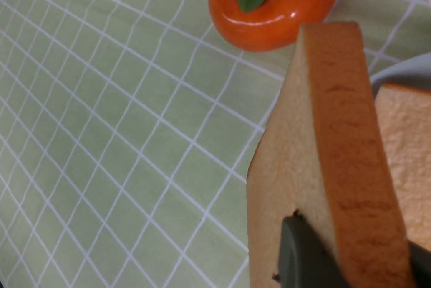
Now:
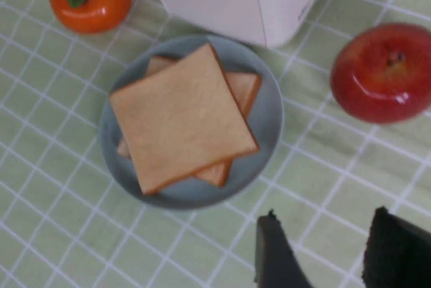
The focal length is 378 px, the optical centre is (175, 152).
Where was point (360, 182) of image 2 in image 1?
out of view
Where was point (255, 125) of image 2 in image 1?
out of view
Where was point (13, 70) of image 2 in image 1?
[156, 103]
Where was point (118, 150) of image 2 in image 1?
hidden
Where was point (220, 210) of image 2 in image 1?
out of view
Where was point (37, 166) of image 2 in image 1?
[185, 241]
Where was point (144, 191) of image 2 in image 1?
out of view
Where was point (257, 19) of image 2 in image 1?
out of view
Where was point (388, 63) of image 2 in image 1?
out of view
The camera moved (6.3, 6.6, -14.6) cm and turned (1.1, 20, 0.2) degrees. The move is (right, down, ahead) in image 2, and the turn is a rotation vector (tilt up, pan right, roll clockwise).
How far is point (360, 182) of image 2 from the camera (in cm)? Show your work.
Same point in image 1: out of view, so can't triangulate
Depth by eye ≈ 32.6 cm
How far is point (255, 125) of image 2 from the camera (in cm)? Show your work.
Same point in image 1: out of view, so can't triangulate
Depth by eye ≈ 35.9 cm
